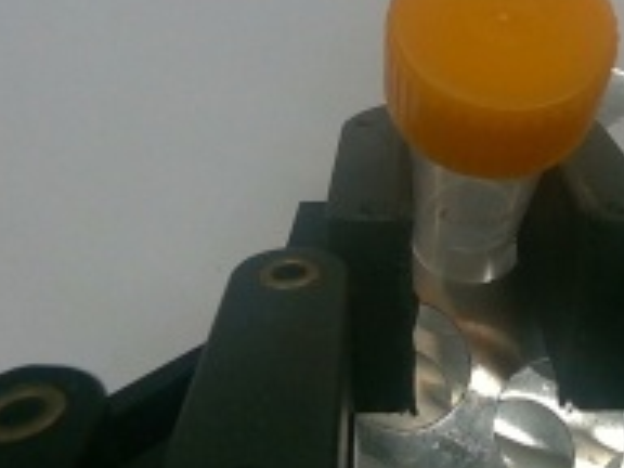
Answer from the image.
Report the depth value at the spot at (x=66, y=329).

18.4 cm

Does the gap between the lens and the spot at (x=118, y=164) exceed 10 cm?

Yes

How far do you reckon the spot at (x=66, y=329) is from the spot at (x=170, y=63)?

8.1 cm

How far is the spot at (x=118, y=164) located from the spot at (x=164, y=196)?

1.7 cm

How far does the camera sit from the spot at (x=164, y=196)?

19.7 cm

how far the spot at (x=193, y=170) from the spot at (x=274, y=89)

3.4 cm

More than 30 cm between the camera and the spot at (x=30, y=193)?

No

